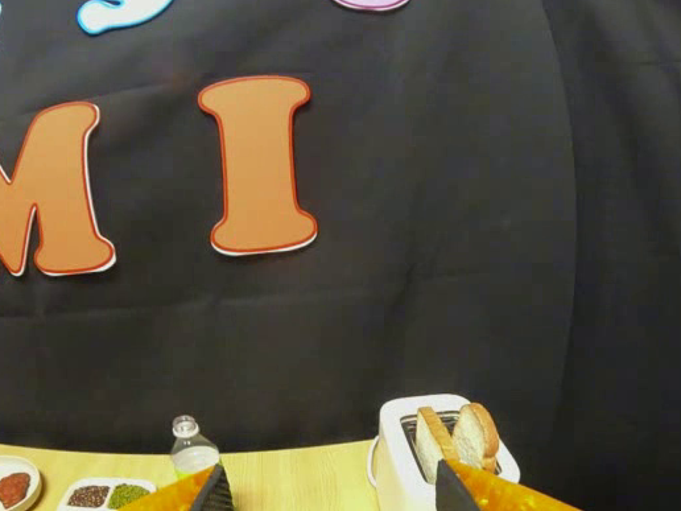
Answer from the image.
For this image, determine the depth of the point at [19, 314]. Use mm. Roughly 574 millimeters from the viewpoint.
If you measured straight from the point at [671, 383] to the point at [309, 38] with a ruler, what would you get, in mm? approx 843 millimeters
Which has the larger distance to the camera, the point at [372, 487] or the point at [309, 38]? I think the point at [309, 38].
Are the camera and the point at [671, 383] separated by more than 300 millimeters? Yep
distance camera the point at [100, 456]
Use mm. Estimated at 588 millimeters.
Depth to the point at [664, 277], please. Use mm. About 515 millimeters from the camera.
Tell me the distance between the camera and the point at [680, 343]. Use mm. Close to 481 millimeters.
